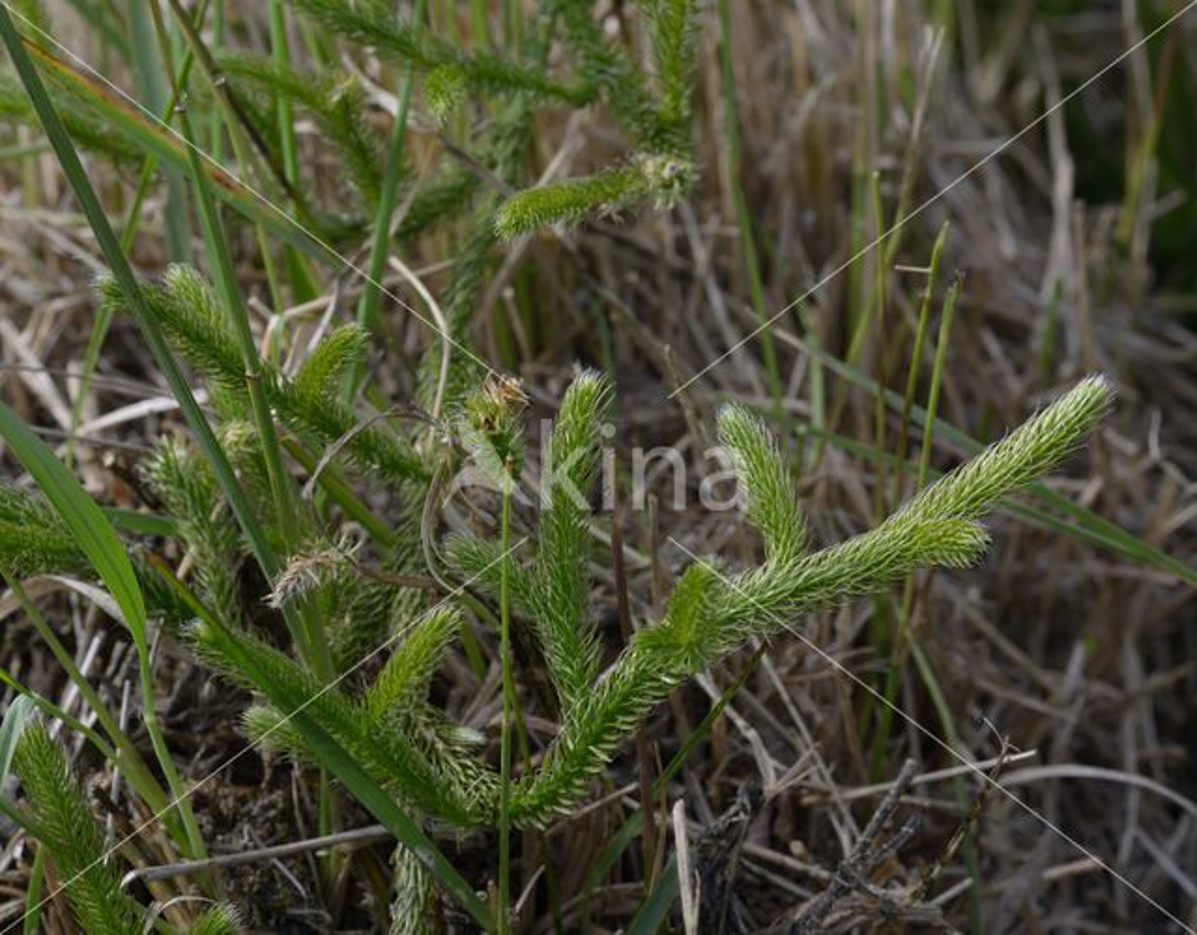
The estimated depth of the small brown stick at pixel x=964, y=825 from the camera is 46.7cm.
